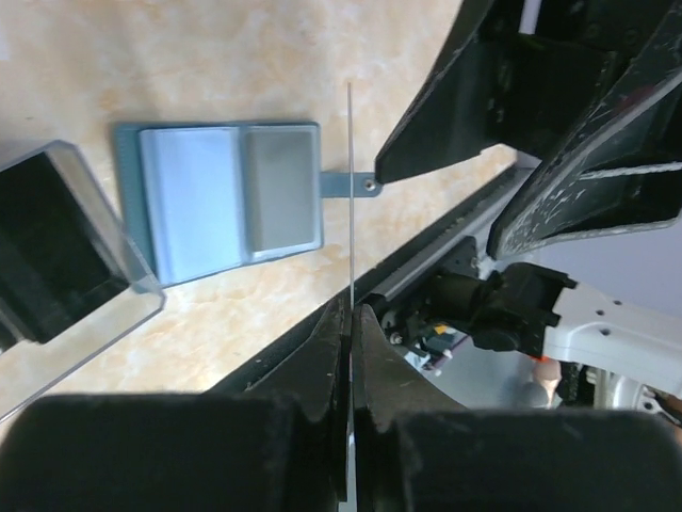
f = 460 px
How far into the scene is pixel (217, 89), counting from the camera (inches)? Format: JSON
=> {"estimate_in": 12.2}
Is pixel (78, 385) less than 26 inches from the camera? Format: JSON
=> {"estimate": true}
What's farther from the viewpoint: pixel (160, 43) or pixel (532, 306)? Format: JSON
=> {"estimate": "pixel (532, 306)"}
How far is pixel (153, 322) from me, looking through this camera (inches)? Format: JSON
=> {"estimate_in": 12.1}
